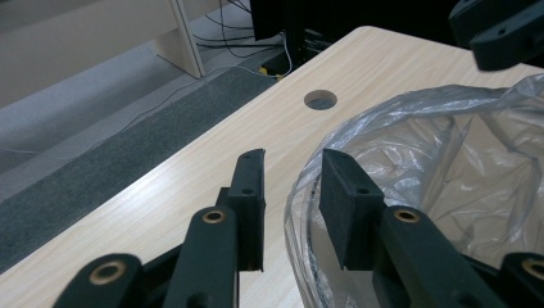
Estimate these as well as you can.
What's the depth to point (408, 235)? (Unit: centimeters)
About 6.2 centimeters.

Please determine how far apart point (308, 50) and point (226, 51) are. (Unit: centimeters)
About 60.3 centimeters.

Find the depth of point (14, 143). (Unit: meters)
About 1.473 meters.

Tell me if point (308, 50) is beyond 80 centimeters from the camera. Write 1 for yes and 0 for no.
1

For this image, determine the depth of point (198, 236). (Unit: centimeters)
About 6.3 centimeters.

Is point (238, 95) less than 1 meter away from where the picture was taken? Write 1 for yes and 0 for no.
0

